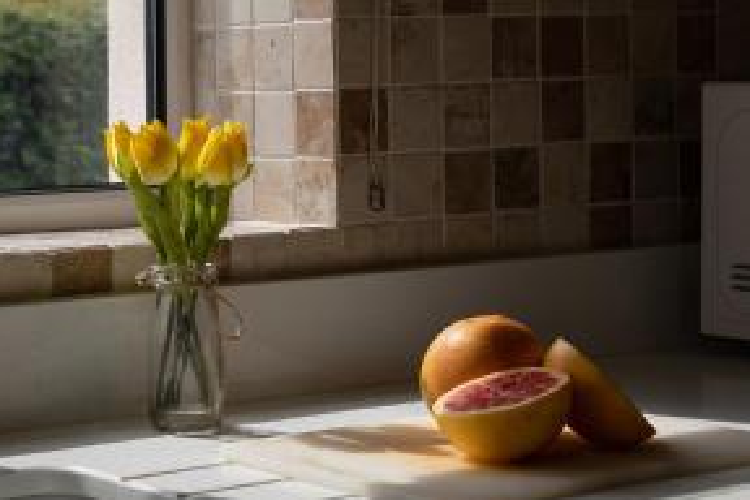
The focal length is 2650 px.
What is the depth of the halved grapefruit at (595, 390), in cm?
176.3
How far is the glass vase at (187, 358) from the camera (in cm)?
190.1
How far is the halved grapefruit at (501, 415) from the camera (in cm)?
172.9
